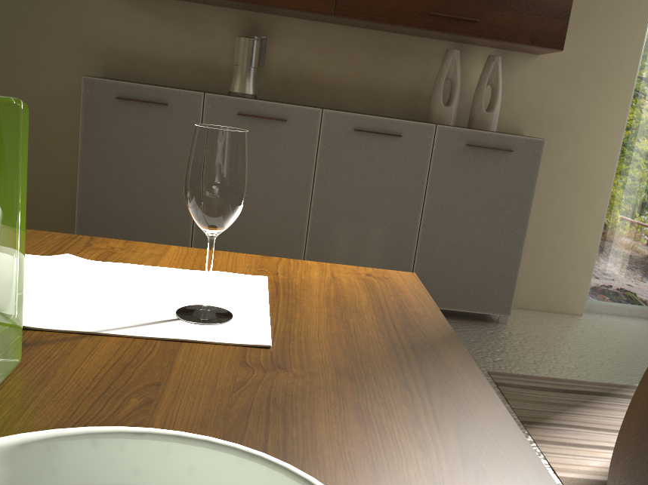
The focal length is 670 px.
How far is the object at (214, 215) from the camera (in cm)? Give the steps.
Endpoints: (221, 125), (201, 323)
True size ≈ 23.9 cm
Apparent size = √((221 - 201)² + (323 - 125)²) = 199 px
Depth = focal length · true size / apparent size = 670 · 23.9 / 199 = 80.5 cm
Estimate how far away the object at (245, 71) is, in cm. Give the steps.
Endpoints: (255, 36), (247, 98)
True size ≈ 31.6 cm
Apparent size = √((255 - 247)² + (98 - 36)²) = 63 px
Depth = focal length · true size / apparent size = 670 · 31.6 / 63 = 336.1 cm
